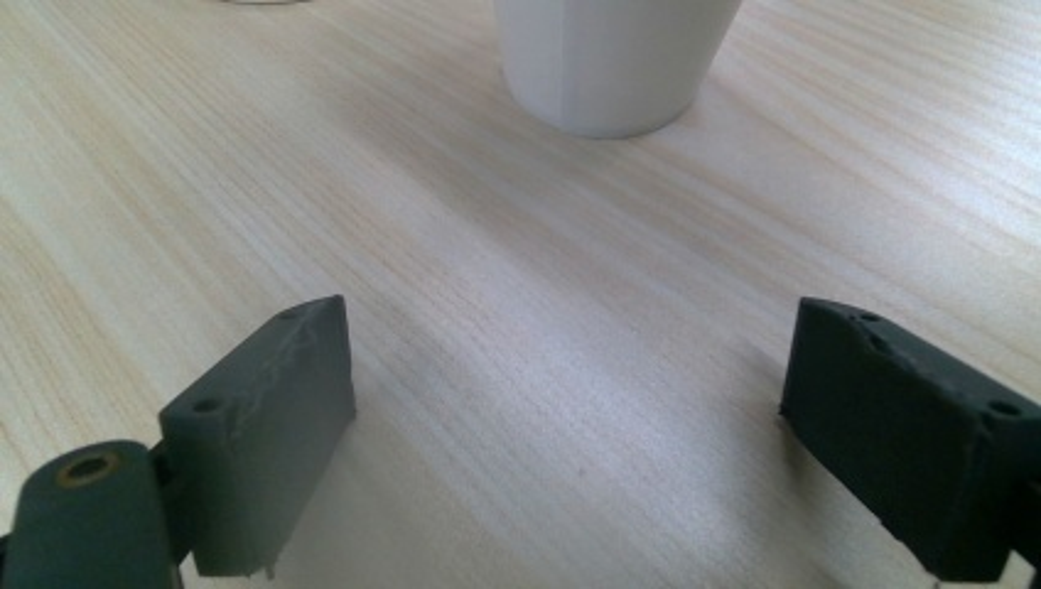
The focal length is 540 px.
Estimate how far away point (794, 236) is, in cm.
12.4
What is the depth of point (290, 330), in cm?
7.5
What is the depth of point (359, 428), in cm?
10.2
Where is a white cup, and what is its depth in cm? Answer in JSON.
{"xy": [605, 57], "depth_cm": 12.0}
